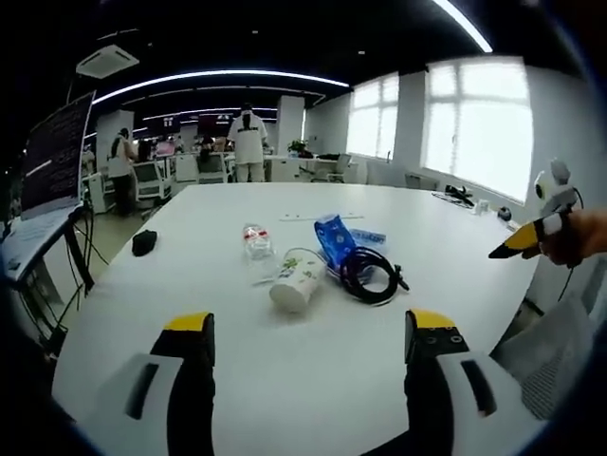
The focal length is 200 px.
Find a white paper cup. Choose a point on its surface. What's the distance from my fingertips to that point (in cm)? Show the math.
Where the fingertips would meet: at (305, 303), depth ≈ 12.4 cm
White paper cup: at (302, 268), depth ≈ 27.6 cm
Forward = object depth - fingertip depth = 27.6 - 12.4 = 15.2 cm
Right of the fingertips ≈ -0.8 cm
Down from the fingertips ≈ 0.9 cm
Straight-line distance = √(forward² + right² + down²) = √(15.2² + (-0.8)² + 0.9²) = 15.2 cm
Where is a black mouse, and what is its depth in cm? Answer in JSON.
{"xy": [144, 241], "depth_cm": 34.8}
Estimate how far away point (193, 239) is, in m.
0.431
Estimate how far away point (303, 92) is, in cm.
489.7
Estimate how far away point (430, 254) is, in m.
0.456
